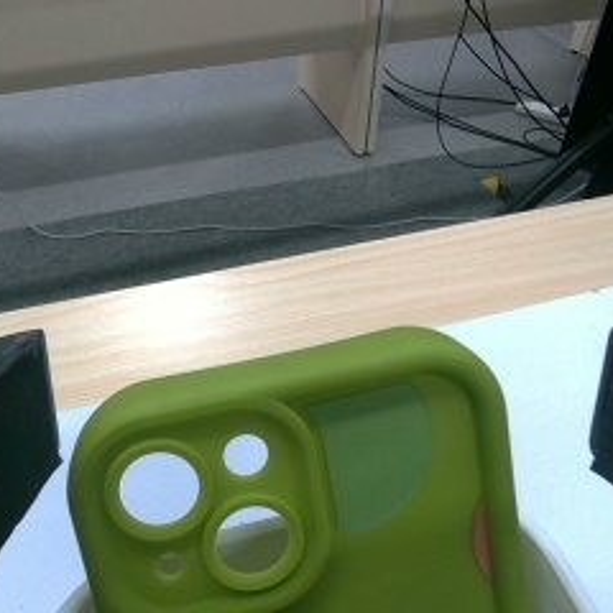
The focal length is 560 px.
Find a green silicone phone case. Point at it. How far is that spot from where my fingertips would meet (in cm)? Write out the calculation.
Where the fingertips would meet: pixel (324, 343), depth: about 11.4 cm
Green silicone phone case: pixel (379, 478), depth: about 9.7 cm
Forward = object depth - fingertip depth = 9.7 - 11.4 = -1.7 cm
Right of the fingertips: about 0.8 cm
Down from the fingertips: about 2.3 cm
Total distance = sqrt(forward^2 + right^2 + down^2) = sqrt((-1.7)^2 + 0.8^2 + 2.3^2) = 3.0 cm
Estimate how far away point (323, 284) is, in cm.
33.9
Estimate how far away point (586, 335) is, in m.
0.277
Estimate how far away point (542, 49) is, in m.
2.215
